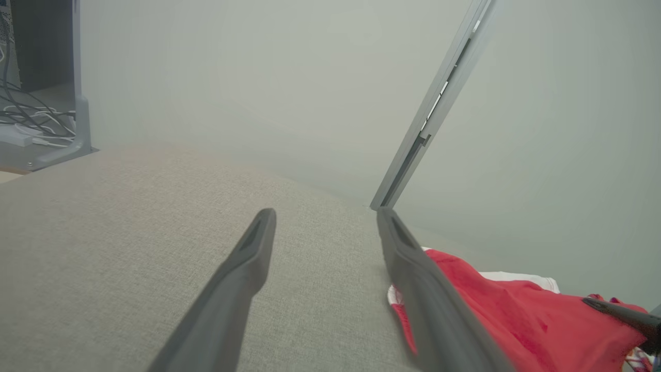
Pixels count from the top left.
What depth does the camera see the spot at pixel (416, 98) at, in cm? Roughly 60.6 cm.
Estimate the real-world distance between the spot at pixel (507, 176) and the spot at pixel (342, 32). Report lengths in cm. Looks like 55.1 cm.
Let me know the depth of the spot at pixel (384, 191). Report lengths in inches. About 28.1 in.
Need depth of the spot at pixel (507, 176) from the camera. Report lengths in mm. It's 653 mm away.
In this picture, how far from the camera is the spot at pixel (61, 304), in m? Maybe 0.162 m.
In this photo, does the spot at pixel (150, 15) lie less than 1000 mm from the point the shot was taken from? yes
